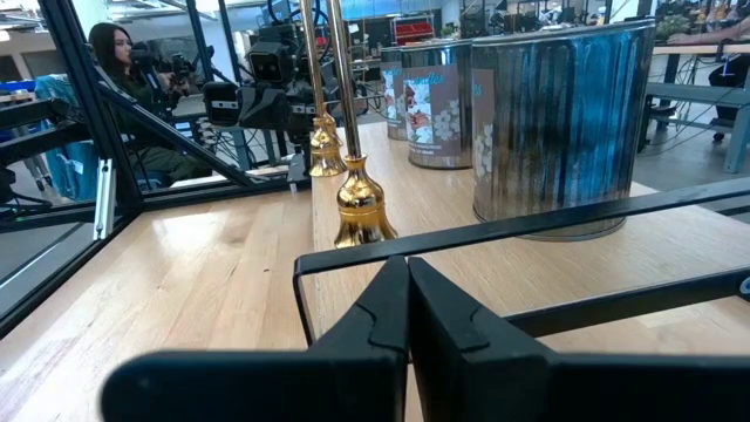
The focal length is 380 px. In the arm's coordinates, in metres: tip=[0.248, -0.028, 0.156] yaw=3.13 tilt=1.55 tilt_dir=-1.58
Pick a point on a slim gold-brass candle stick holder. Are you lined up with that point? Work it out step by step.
Slim gold-brass candle stick holder: pixel (366, 227)
Spot straight below the gripper: below the picture
Error right in the picture ≈ -0.016 m
Error up in the picture ≈ 0.074 m
Picture right, in the arm's axes = (cos(yaw), sin(yaw)) = (cos(3.13), sin(3.13)) = (-1.000, 0.012)
Picture up, in the arm's axes = (-sin(yaw), cos(yaw)) = (-0.012, -1.000)
Move = error right · picture right + error up · picture up = -0.016 · (-1.000, 0.012) + 0.074 · (-0.012, -1.000) = (0.015, -0.074) m
Goal = tip + move = (0.248, -0.028) + (0.015, -0.074) = (0.263, -0.102) m
Distance to move = √(0.015² + (-0.074)²) = 0.076 m
Lined up (within 0.02 m)? 0.076 ≥ 0.02, so no
